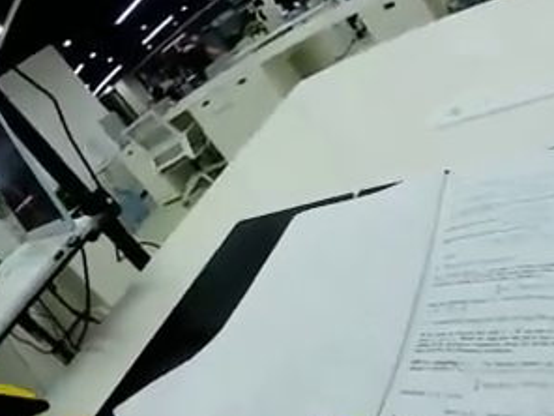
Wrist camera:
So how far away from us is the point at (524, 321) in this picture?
approximately 18 cm

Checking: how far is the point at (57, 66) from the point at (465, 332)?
approximately 520 cm

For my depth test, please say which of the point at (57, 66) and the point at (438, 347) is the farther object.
the point at (57, 66)

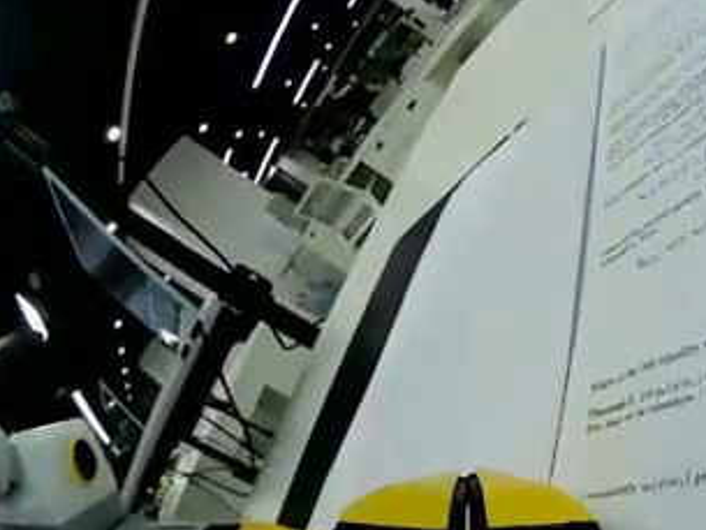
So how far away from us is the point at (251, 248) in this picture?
approximately 440 cm

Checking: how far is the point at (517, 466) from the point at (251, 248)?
approximately 440 cm

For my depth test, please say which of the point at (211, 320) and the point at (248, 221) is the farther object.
the point at (248, 221)

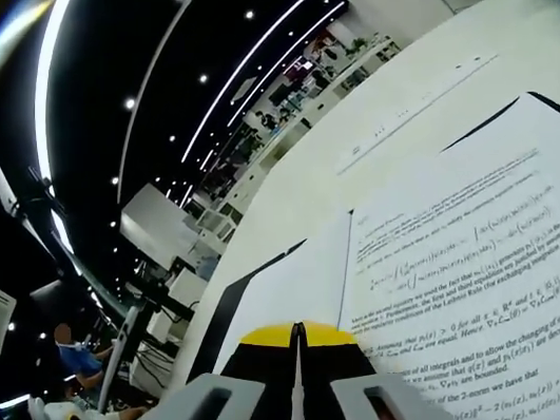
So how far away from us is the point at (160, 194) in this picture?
approximately 445 cm

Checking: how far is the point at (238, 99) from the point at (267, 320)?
approximately 615 cm

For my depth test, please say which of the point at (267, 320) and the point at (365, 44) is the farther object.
the point at (365, 44)

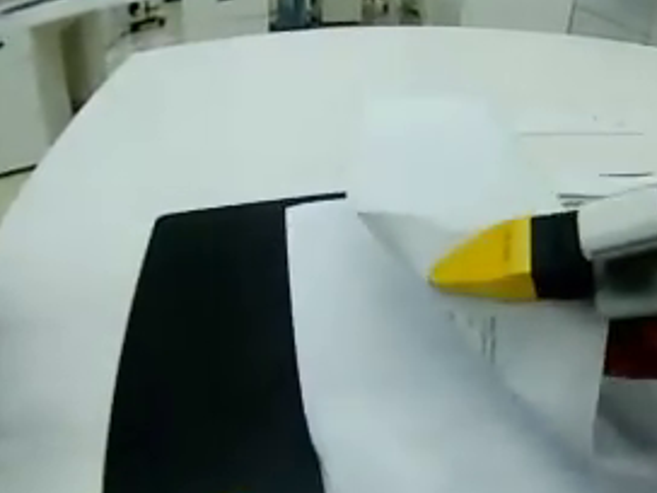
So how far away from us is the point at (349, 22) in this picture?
approximately 486 cm

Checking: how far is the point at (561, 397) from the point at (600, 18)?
approximately 373 cm

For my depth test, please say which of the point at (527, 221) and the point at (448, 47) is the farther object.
the point at (448, 47)

